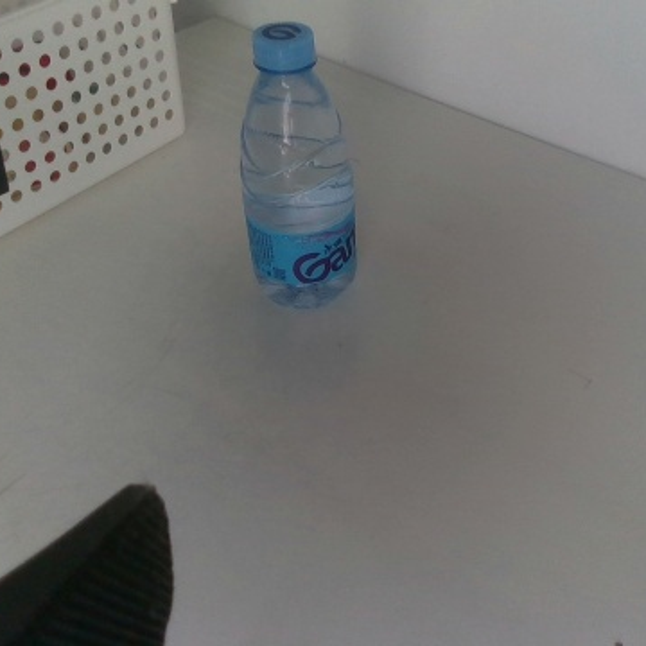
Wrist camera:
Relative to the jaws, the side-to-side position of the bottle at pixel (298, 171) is 0.050m to the left.
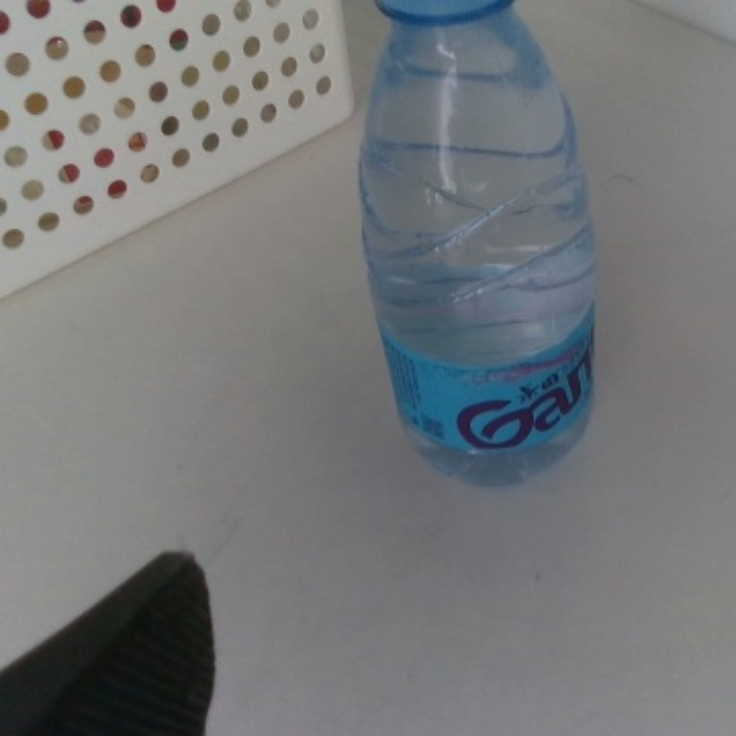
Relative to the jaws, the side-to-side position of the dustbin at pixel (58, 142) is 0.160m to the left.
